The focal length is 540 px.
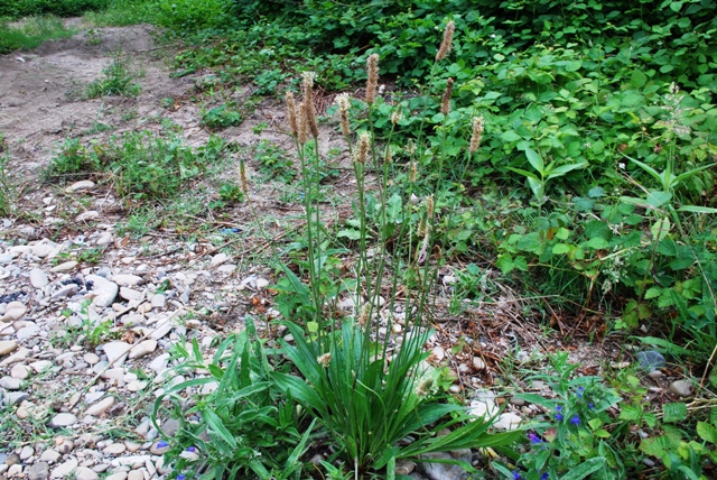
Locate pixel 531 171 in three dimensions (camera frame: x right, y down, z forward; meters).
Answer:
(1.02, -0.40, 3.15)

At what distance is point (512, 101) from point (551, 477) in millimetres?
2664

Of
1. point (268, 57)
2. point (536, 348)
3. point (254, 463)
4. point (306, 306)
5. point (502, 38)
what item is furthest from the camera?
point (268, 57)

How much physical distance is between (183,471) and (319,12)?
4986 mm

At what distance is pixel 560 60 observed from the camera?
3.76 m

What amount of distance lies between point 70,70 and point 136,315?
4642mm

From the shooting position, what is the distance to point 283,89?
484 cm

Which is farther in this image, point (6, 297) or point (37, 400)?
point (6, 297)

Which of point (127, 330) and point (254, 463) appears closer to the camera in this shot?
point (254, 463)

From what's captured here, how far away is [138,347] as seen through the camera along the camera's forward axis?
2.33 metres

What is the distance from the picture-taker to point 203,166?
376 centimetres

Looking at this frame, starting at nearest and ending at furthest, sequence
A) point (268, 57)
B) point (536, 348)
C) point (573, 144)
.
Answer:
point (536, 348) < point (573, 144) < point (268, 57)

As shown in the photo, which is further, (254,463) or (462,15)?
(462,15)

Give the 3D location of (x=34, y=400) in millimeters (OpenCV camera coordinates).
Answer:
(-1248, 618, 2066)

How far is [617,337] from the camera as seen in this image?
2.34m

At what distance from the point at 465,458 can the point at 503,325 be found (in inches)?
30.5

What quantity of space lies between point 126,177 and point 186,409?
205cm

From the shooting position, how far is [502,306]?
98.0 inches

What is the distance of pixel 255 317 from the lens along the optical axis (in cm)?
249

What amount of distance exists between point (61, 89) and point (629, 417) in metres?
5.66

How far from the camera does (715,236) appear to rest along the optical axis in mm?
2365

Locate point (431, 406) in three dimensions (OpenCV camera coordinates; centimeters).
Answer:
(24, 55, 177)

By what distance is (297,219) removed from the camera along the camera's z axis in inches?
125
